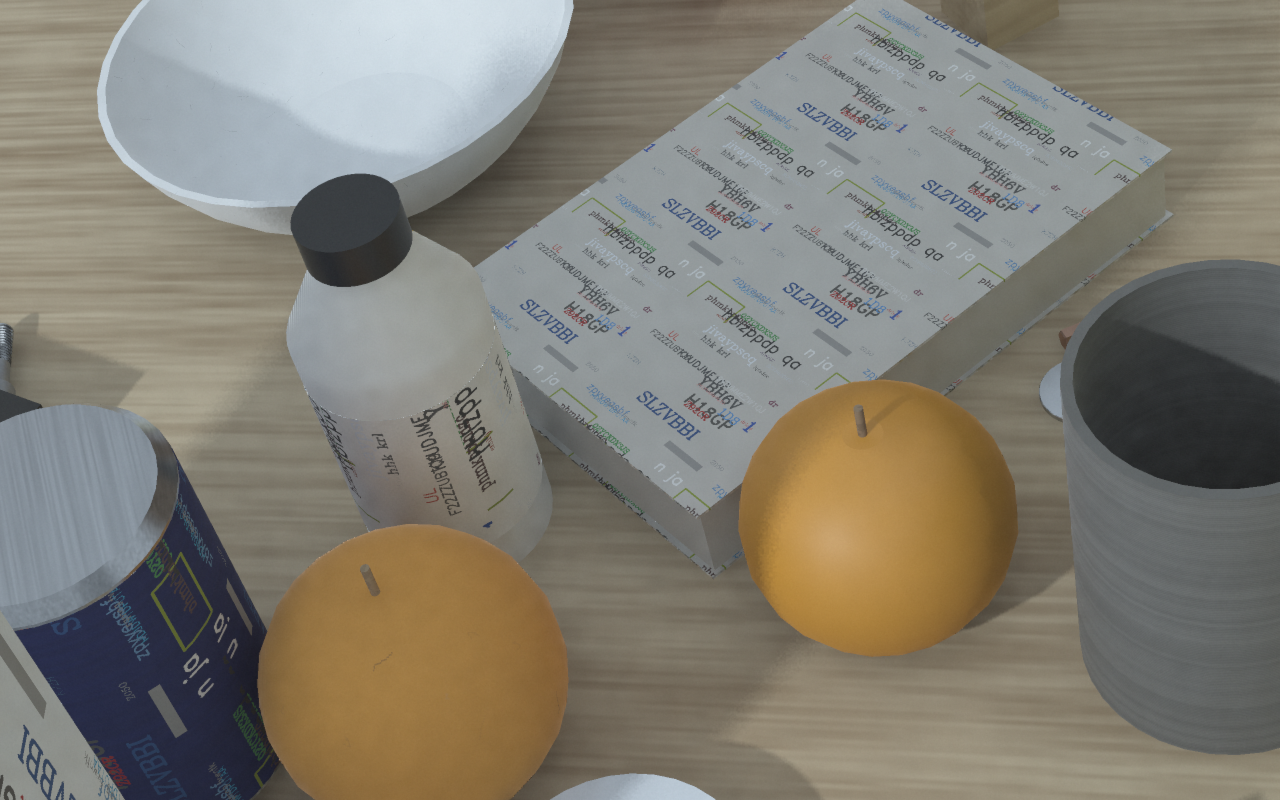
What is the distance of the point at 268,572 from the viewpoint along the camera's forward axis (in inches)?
27.30

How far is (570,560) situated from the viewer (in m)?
0.67

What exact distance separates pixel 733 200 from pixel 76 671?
0.27m

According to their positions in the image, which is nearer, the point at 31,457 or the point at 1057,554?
the point at 31,457

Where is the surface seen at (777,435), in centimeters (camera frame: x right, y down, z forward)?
(3.7, 0.9, 60.8)

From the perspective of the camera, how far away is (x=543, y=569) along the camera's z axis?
0.67 metres

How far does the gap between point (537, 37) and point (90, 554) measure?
0.31 m

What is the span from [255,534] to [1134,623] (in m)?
0.28

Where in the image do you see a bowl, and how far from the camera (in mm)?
(322,96), 839 mm

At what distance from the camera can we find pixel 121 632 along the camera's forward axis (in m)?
0.57

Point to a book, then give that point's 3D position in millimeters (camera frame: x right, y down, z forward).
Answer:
(809,255), at (52, -45, 700)

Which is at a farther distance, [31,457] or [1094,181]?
[1094,181]

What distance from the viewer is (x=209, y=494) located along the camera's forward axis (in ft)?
2.36

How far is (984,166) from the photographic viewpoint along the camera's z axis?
71.2cm

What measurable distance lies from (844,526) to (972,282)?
126 millimetres

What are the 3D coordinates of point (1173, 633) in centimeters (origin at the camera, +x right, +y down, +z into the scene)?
(13.1, 5.7, 55.7)

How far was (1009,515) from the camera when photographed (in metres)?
0.60

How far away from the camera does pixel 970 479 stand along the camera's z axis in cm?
59.0

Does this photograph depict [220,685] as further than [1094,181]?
No
